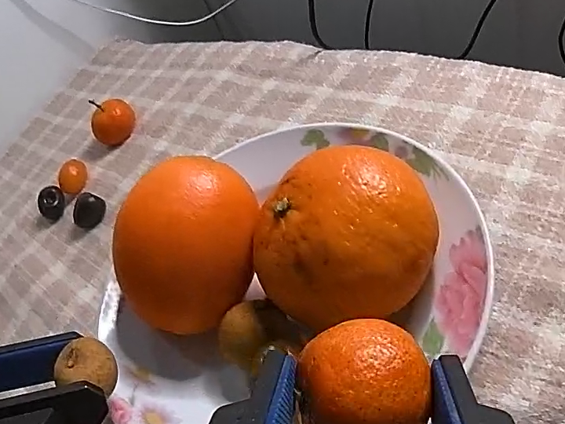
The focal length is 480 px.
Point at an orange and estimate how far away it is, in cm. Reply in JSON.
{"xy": [181, 250], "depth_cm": 17.3}
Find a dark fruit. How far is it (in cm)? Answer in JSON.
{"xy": [89, 207], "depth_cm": 28.9}
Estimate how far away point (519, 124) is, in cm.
25.2
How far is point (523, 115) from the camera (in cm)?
25.5
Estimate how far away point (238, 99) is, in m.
0.334
